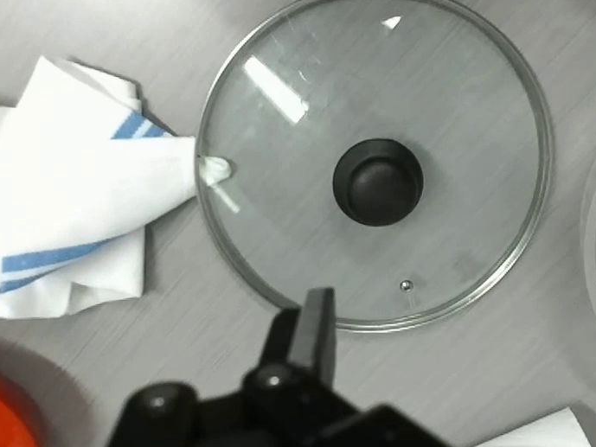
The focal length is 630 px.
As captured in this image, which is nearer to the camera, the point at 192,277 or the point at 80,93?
the point at 80,93

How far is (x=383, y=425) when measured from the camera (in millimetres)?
93

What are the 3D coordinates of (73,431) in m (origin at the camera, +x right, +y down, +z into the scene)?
(-0.176, 0.166, 0.529)

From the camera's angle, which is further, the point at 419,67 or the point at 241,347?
the point at 241,347

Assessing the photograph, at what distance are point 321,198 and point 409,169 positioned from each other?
83 mm

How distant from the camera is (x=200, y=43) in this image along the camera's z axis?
0.428 meters

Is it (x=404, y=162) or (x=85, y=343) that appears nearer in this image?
(x=404, y=162)

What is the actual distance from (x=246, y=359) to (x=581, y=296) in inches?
10.36

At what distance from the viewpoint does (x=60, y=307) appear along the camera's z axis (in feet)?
1.520

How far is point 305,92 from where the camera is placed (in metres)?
0.431

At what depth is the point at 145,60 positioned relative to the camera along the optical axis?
0.434 m

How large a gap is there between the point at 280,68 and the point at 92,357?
0.261 m

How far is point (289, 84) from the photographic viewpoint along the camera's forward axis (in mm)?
430

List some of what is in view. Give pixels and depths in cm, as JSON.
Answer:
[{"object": "lid", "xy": [456, 100], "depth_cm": 42.4}]

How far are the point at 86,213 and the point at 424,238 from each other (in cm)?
22.6

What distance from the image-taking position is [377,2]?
410 millimetres

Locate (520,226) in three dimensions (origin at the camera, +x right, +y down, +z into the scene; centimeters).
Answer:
(16.2, 0.2, 44.8)

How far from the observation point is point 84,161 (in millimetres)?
416
